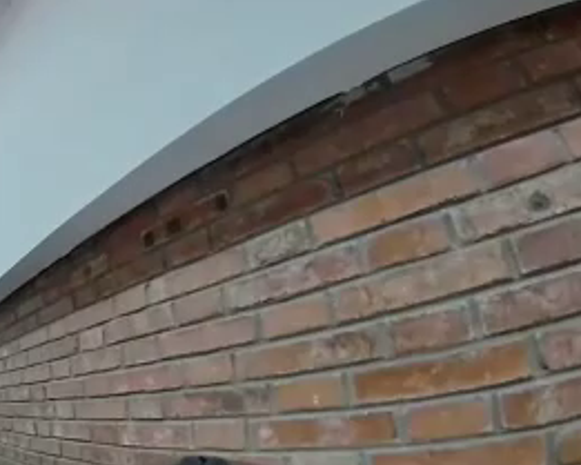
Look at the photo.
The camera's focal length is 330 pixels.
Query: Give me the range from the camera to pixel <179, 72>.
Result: Maybe 20.4 inches.
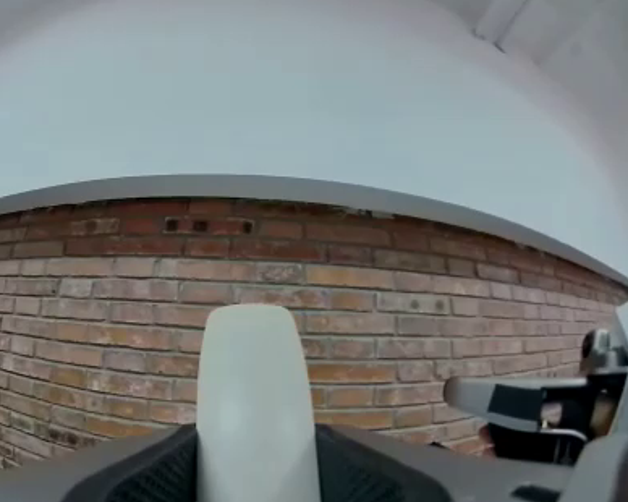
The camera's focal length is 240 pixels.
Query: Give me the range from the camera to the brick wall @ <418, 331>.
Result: Maybe 24.8 inches.
